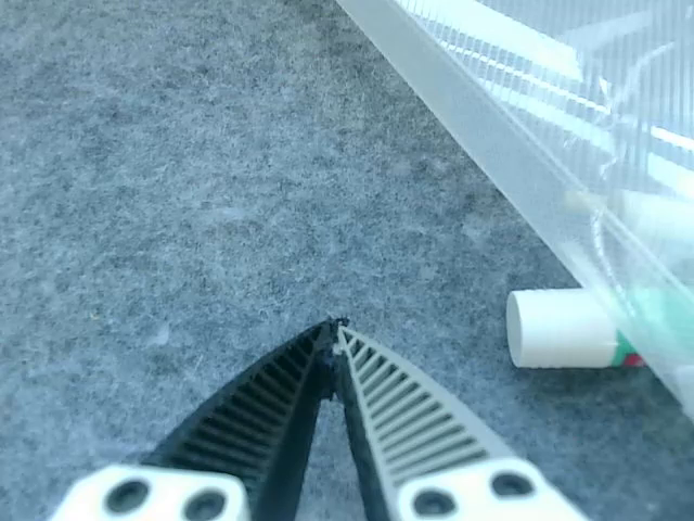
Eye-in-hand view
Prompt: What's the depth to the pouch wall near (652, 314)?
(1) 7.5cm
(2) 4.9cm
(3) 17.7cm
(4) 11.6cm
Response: (4) 11.6cm

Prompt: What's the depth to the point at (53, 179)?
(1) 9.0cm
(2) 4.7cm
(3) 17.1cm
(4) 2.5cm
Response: (3) 17.1cm

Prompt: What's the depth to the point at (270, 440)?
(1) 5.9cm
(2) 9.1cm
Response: (2) 9.1cm

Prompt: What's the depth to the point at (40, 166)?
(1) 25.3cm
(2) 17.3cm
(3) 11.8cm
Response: (2) 17.3cm

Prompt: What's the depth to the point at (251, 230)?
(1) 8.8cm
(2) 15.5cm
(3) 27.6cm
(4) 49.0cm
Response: (2) 15.5cm

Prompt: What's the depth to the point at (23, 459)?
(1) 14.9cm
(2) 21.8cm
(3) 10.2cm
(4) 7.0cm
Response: (1) 14.9cm

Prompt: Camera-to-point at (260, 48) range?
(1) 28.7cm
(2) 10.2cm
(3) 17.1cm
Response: (3) 17.1cm

